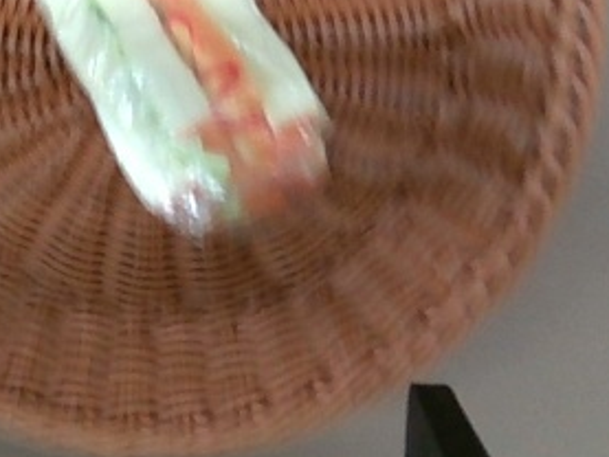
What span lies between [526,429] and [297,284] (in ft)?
0.407

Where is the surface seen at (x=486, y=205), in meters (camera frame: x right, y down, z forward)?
(0.062, -0.009, 0.299)

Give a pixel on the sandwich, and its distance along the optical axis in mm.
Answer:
[165,71], 207 mm

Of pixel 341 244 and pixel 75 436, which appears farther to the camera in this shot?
pixel 341 244

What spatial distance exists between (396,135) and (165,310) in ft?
0.372

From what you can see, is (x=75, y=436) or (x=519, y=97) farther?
(x=75, y=436)

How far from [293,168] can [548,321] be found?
195 millimetres

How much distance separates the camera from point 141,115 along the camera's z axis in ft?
0.684

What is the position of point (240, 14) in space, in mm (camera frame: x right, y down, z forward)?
(-17, -55, 215)

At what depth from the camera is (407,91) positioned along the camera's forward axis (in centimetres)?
31.5

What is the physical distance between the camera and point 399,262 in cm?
32.0

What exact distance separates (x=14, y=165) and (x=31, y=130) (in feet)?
0.051

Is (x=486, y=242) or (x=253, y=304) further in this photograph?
(x=253, y=304)

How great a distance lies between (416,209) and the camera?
0.320 m

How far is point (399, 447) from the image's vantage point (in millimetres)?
386

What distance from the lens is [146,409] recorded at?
1.047 ft

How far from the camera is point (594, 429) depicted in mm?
386

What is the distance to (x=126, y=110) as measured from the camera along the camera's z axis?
0.212 metres
